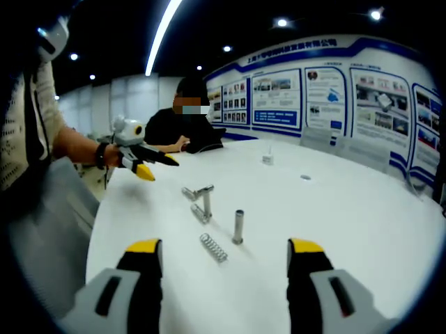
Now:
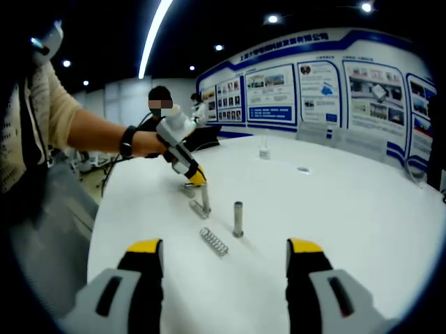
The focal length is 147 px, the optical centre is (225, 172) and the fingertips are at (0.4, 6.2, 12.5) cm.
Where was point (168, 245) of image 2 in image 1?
[168, 246]
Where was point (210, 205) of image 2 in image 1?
[211, 210]
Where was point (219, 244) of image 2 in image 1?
[218, 250]
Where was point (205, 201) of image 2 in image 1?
[207, 206]
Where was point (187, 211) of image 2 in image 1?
[188, 215]
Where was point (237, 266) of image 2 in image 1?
[235, 272]
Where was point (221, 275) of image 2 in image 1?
[220, 280]
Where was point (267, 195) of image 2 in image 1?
[269, 202]
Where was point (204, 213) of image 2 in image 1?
[205, 218]
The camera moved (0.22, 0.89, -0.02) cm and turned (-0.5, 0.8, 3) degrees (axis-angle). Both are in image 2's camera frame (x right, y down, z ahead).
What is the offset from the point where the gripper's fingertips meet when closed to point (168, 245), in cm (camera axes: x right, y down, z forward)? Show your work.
In image 1: (168, 246)
Lens distortion: too large to triangulate
Depth by eye ≈ 18.6 cm
Right of the camera ≈ -8.3 cm
Down from the camera ≈ 10.8 cm
Offset = (right, down, depth) − fingertips = (-8.3, 10.8, 18.6) − (0.4, 6.2, 12.5) = (-8.7, 4.6, 6.1) cm
Would the fingertips close on that exact spot? no
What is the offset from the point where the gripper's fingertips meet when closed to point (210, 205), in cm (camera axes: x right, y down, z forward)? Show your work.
In image 1: (211, 210)
Lens distortion: small
With the camera's turn undone = (211, 210) rotated by (0.5, -0.8, -3) degrees = (211, 209)
Disparity in y = 209 − 205 = 4 px, too small to triangulate
Depth by eye ≈ 28.6 cm
Right of the camera ≈ -2.9 cm
Down from the camera ≈ 6.7 cm
Offset = (right, down, depth) − fingertips = (-2.9, 6.7, 28.6) − (0.4, 6.2, 12.5) = (-3.3, 0.5, 16.1) cm
Would the fingertips close on that exact spot? no
